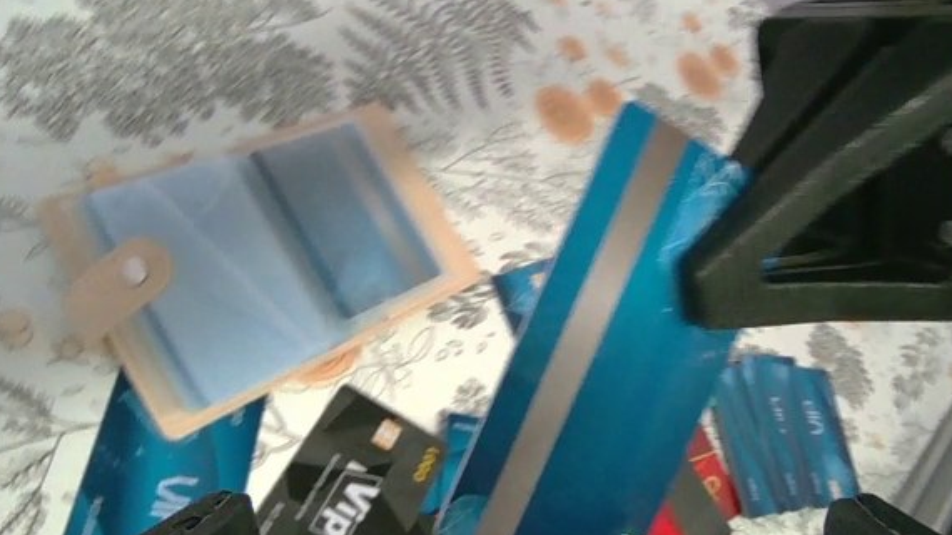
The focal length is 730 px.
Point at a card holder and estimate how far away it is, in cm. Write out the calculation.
Location: (249, 256)
Edges: (202, 159), (313, 367)
Span in the image = √((313 − 202)² + (367 − 159)²) = 236 px
Actual span ≈ 9.9 cm
Distance from the camera = focal length × actual span / span in the image = 730 × 9.9 / 236 = 30.6 cm
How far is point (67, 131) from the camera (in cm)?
28.9
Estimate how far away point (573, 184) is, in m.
0.424
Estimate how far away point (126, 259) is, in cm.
24.7
